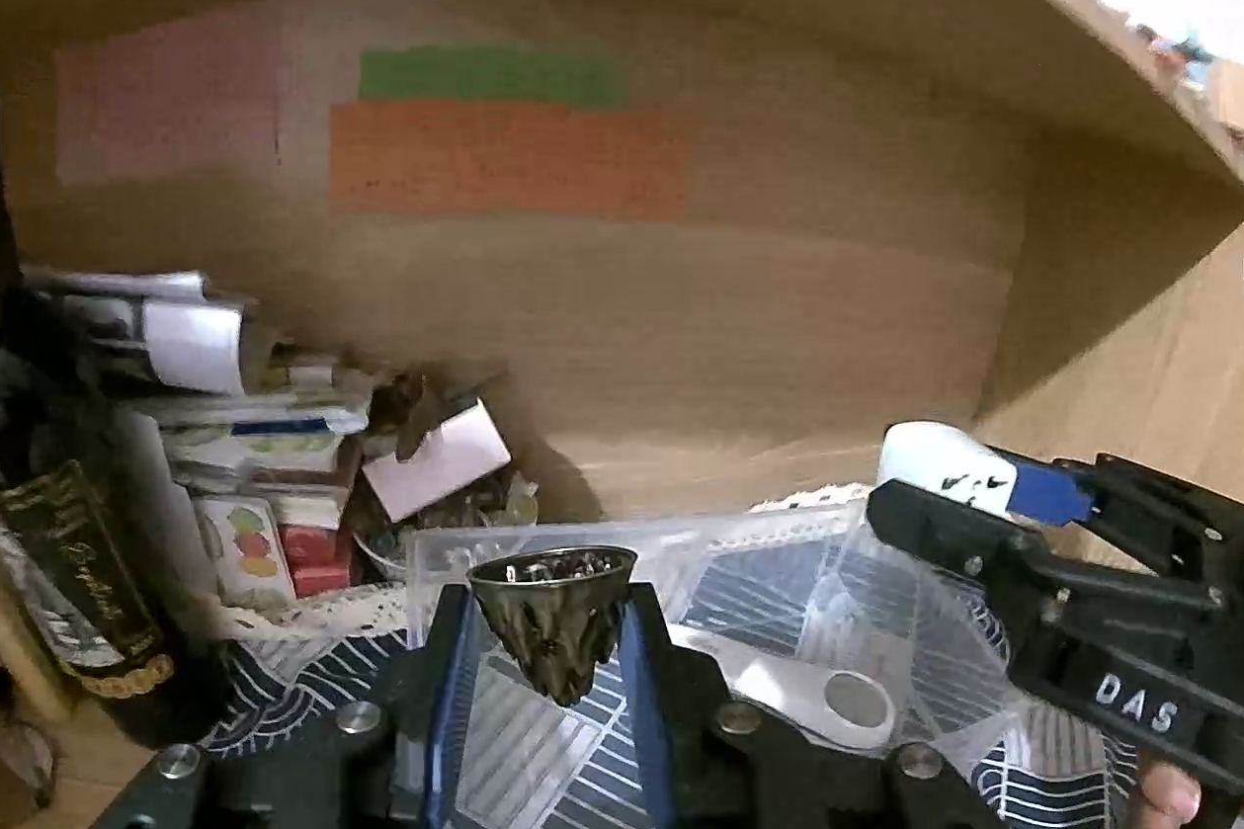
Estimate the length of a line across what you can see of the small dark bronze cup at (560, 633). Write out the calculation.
Actual size ≈ 3.5 cm
Opposite edges: (550, 551), (569, 706)
Size in the image = √((569 − 550)² + (706 − 551)²) = 156 px
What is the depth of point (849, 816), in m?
0.062
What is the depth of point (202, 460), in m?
0.226
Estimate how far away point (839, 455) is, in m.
0.453
